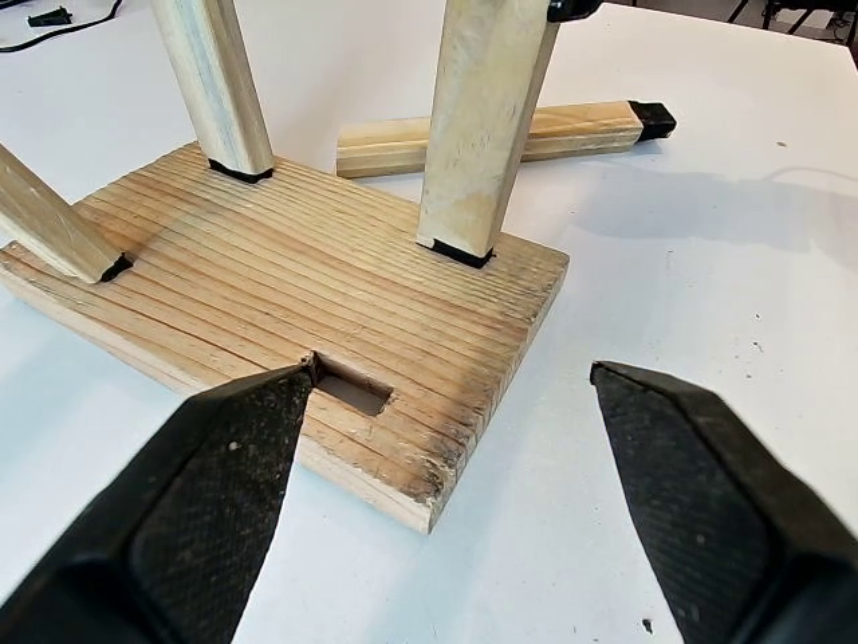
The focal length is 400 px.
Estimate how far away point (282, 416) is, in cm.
8.5
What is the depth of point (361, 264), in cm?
18.6
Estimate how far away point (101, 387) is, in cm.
16.2
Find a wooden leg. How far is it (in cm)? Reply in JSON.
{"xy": [201, 32], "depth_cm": 17.8}
